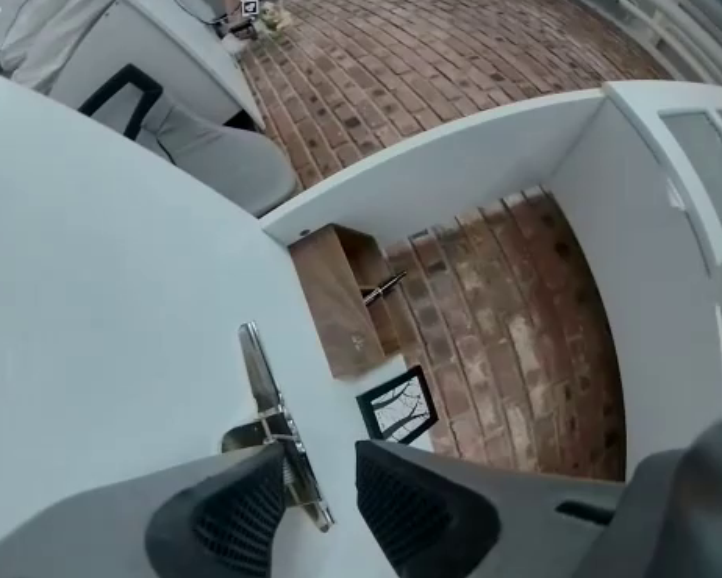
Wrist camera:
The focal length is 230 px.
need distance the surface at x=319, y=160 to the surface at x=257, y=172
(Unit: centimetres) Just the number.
20.2

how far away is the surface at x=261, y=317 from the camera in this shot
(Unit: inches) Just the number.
7.6

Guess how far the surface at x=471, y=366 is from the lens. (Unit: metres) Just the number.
0.480

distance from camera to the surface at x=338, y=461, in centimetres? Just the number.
20.6

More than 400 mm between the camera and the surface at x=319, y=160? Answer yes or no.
yes

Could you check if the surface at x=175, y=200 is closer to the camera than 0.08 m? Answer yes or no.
no

